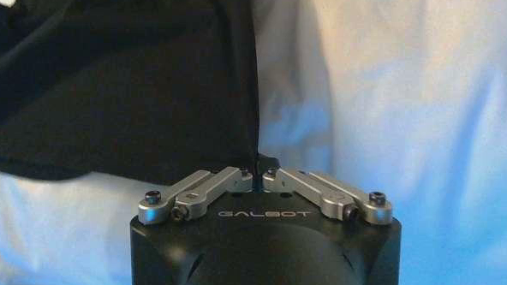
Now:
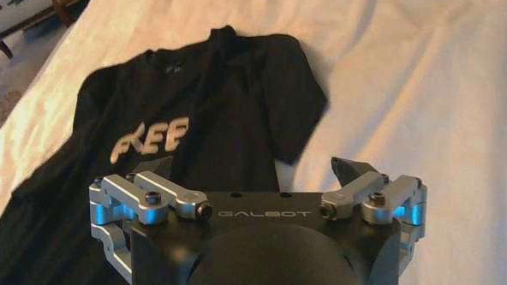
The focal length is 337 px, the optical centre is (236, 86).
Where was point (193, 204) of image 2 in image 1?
moved
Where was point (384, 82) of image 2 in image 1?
out of view
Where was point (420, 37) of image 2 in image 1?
out of view
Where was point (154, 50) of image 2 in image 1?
out of view
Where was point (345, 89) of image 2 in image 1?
out of view
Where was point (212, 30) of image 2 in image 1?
out of view
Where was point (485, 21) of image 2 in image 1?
out of view
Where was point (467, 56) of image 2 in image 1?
out of view
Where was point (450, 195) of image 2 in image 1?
out of view
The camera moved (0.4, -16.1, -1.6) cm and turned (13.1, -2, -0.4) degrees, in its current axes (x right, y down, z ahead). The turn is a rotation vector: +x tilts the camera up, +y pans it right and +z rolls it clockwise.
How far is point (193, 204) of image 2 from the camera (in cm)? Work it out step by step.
Match in image 1: it moved, so can't triangulate
Estimated depth ≈ 12.5 cm
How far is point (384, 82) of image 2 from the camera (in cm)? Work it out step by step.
Match in image 1: out of view, so can't triangulate
Estimated depth ≈ 38.4 cm
